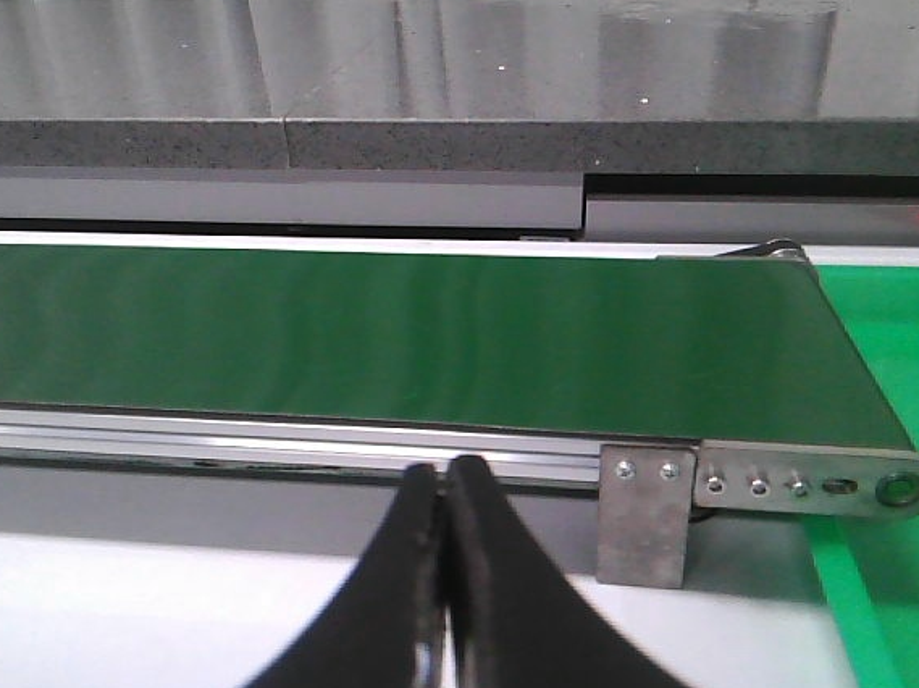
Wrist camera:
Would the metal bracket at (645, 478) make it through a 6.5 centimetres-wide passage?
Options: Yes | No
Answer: Yes
